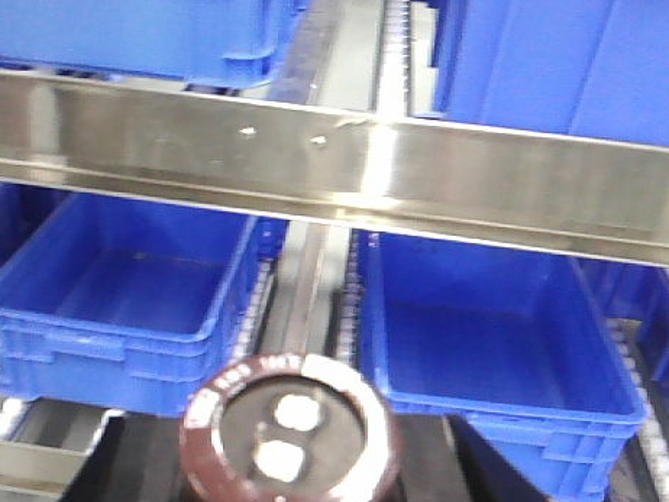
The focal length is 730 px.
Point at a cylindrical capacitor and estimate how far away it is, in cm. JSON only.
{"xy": [287, 437], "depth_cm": 9.8}
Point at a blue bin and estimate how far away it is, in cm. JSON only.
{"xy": [116, 310], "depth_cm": 154.0}
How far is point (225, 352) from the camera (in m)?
1.244
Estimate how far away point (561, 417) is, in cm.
107.0
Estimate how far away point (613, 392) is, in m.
1.102
